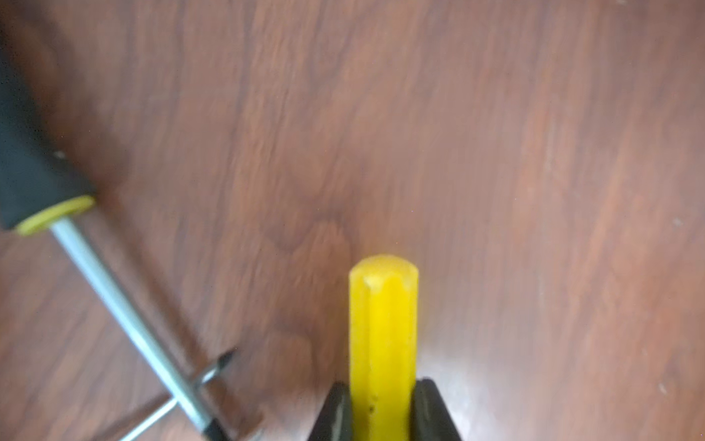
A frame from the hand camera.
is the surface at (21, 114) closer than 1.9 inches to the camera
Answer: no
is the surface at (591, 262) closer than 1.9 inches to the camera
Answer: no
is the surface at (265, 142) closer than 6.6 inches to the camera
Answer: yes
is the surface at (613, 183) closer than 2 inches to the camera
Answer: no
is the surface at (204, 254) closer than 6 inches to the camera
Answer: yes
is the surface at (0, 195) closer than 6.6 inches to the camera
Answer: yes
